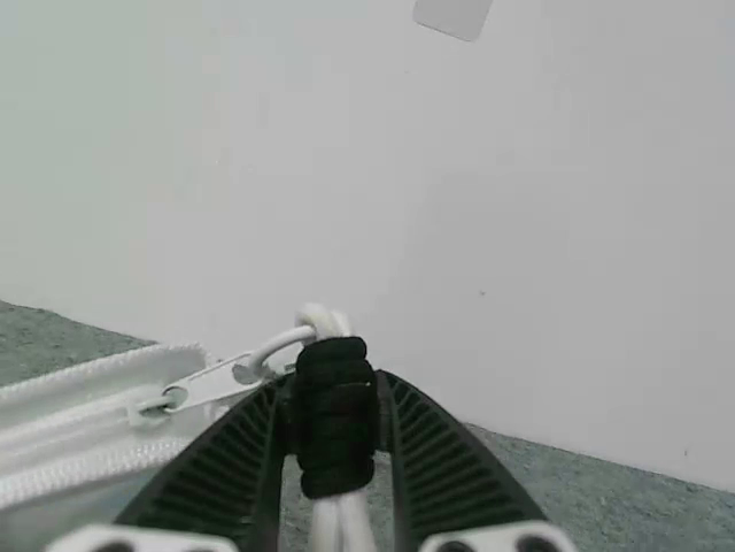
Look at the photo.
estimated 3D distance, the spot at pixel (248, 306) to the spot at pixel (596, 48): 0.354 m.
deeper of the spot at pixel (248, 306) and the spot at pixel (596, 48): The spot at pixel (248, 306).
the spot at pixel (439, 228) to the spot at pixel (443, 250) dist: 0.019 m.
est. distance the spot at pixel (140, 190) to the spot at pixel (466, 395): 0.343 m.
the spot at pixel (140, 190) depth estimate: 0.453 m.
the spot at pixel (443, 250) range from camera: 0.445 m.
